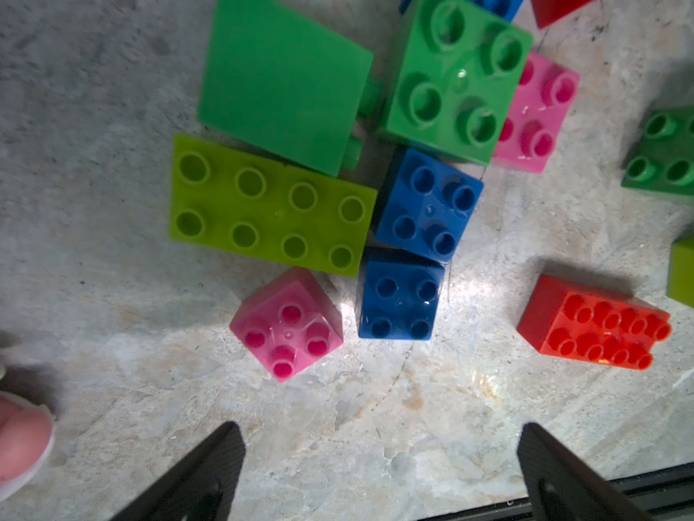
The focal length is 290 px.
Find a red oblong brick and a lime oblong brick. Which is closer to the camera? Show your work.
Red oblong brick: at (593, 324), depth ≈ 14.1 cm
Lime oblong brick: at (272, 210), depth ≈ 9.6 cm
Depths: 9.6 < 14.1
Closer: lime oblong brick
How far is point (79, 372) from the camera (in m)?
0.124
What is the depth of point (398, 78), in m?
0.074
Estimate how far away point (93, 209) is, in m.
0.105
